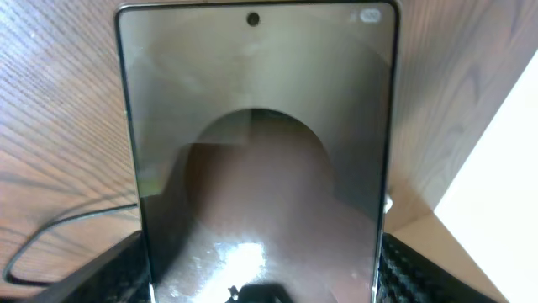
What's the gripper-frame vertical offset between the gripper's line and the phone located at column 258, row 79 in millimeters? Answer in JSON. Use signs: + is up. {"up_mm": 58}
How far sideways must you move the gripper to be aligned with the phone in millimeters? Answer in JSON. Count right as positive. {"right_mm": -2}
